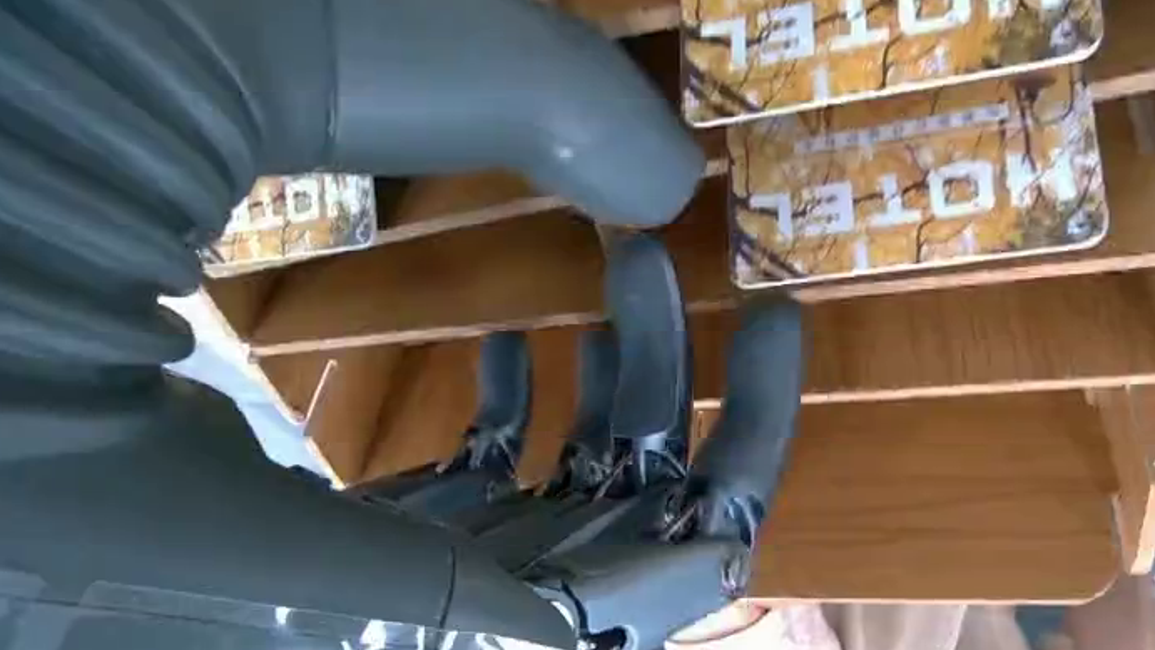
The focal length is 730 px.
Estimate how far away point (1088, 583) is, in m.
0.169
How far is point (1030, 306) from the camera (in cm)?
14.9
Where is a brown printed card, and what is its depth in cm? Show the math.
Position in the image: (948, 176)
Opposite edges: (731, 205), (1099, 154)
Span in pixels = √((1099 - 731)² + (205 - 154)²) = 372 px
Real span ≈ 5.7 cm
Distance from the camera = focal length · real span / span in pixels = 730 · 5.7 / 372 = 11.2 cm
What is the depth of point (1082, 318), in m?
0.145
